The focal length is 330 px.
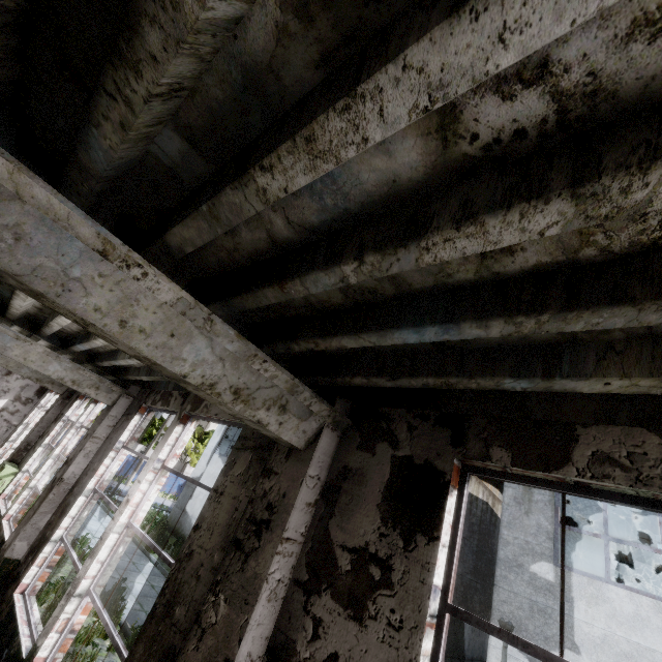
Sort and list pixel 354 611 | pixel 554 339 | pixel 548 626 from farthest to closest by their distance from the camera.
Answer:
pixel 548 626 → pixel 354 611 → pixel 554 339

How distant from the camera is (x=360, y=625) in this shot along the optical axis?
6.55 feet

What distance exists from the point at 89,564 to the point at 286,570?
352 centimetres

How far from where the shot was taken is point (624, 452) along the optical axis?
5.70ft

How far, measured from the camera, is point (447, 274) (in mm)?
1585

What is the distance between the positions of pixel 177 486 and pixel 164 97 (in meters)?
44.7

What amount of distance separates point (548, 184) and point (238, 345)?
188cm

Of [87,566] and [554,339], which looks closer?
[554,339]

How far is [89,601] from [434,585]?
15.3ft

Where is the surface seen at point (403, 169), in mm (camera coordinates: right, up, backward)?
(272, 604, -1235)

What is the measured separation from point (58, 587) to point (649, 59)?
1242cm

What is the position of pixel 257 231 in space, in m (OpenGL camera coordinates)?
(-0.41, 0.55, -1.82)

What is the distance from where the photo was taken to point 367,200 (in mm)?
1402

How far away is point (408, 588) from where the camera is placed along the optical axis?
1.96 meters

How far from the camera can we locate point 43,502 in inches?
233

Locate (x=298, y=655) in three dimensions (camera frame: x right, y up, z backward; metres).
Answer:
(-0.21, -2.06, -2.10)

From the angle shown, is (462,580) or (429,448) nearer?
(429,448)

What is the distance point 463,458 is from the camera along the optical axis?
221 centimetres

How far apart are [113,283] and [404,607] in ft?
8.10

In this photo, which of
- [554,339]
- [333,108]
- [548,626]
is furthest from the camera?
[548,626]

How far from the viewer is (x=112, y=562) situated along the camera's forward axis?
4.34m

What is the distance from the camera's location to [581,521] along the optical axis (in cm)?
1747

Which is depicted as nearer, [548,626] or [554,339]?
[554,339]
